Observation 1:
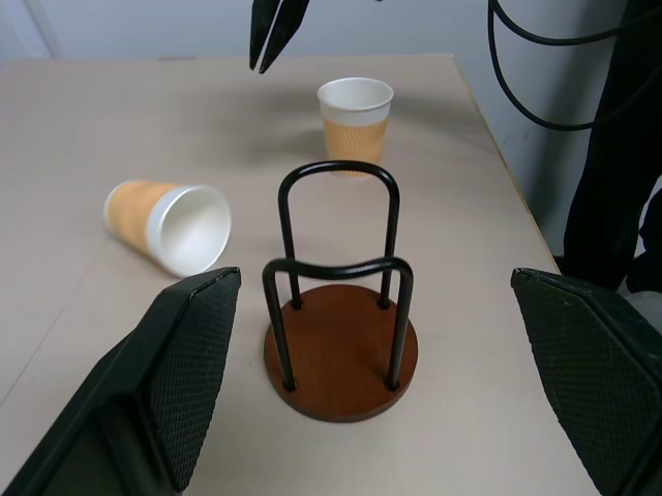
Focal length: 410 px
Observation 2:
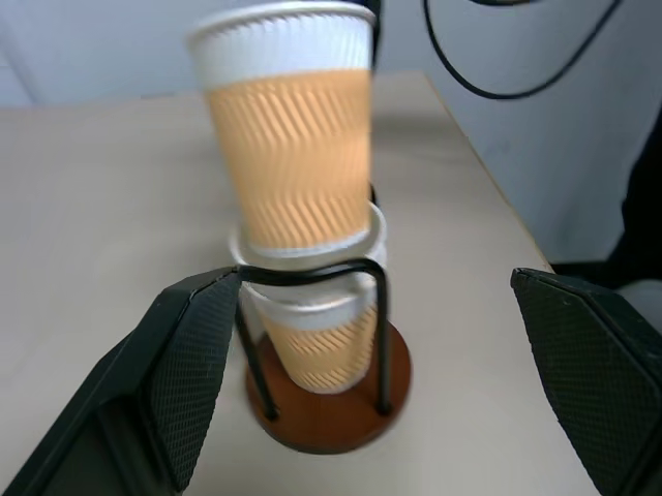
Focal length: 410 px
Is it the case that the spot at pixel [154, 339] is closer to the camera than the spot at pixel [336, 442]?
yes

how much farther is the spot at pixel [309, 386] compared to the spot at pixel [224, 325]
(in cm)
roughly 13.3 cm

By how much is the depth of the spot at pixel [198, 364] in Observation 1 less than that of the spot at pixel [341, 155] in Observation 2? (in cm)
7.6 cm

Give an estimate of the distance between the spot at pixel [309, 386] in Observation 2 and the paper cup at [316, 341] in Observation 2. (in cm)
roughly 4.4 cm

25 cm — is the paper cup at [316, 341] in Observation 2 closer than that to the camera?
yes

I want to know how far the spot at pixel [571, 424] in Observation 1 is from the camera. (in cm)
roughly 7.8 cm

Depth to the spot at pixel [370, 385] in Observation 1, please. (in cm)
roughly 24.2 cm

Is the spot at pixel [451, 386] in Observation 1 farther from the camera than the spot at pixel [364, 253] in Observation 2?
yes

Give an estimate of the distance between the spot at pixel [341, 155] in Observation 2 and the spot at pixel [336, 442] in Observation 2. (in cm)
roughly 14.9 cm

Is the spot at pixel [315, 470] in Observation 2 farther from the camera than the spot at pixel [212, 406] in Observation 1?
yes

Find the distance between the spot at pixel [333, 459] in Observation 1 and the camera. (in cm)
roughly 23.0 cm

